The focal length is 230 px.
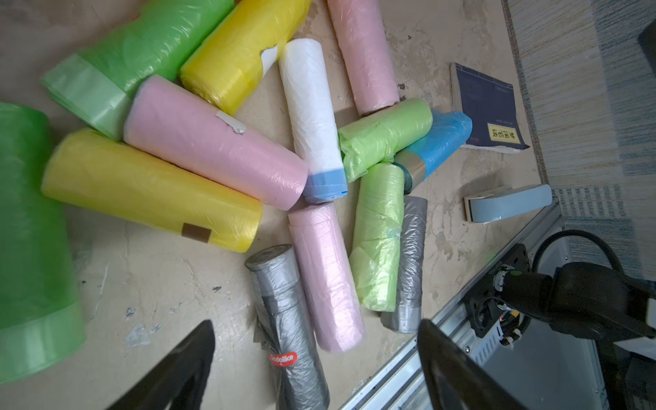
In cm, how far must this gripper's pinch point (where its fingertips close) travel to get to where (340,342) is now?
13.9

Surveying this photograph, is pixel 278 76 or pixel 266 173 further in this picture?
pixel 278 76

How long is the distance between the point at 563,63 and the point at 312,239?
0.634 m

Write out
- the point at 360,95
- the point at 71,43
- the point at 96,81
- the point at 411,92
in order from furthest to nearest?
the point at 411,92
the point at 360,95
the point at 71,43
the point at 96,81

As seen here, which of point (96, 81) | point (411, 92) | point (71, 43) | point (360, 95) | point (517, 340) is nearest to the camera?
point (96, 81)

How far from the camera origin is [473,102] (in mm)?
383

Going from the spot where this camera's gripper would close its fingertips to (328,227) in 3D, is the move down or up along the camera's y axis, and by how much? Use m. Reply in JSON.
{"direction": "up", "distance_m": 0.027}

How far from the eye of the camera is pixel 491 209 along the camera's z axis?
13.30 inches

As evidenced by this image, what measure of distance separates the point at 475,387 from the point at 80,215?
245 mm

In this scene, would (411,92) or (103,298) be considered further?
(411,92)

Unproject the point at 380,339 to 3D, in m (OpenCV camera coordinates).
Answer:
(0.080, 0.165, 0.286)

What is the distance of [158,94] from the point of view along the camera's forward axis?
15.5 cm

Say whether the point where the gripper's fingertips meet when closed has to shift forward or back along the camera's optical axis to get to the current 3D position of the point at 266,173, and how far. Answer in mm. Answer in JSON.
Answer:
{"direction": "forward", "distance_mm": 86}

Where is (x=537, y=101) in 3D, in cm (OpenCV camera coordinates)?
(49.5, -20.4, 51.3)

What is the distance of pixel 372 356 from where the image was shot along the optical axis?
28.0cm

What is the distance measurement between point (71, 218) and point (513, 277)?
0.544 m

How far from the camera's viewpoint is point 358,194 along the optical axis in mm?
277

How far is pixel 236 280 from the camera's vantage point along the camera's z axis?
8.38 inches

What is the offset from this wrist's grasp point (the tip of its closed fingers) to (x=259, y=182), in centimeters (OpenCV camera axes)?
(-4.6, -6.3, 8.7)

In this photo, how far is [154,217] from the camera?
0.513ft

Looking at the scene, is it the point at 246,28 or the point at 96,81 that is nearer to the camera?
the point at 96,81

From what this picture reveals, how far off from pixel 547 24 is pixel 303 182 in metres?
0.634

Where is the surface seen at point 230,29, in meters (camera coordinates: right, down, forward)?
(-0.068, -0.126, 0.182)

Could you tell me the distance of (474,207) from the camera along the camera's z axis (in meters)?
0.350

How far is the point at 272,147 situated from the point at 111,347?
0.611 feet

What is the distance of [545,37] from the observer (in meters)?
0.470

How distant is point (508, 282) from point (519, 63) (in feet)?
1.506
